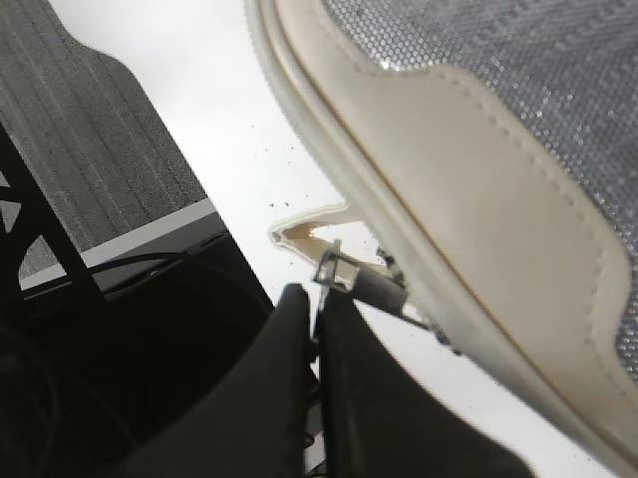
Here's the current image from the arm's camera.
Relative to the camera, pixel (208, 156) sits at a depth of 277 millimetres.
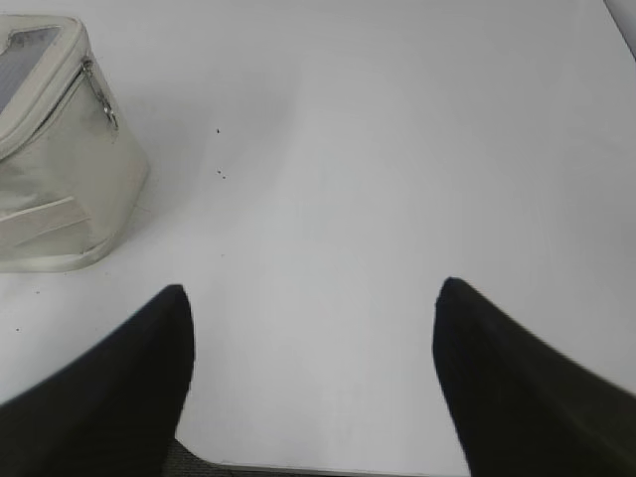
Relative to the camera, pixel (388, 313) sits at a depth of 370 millimetres.
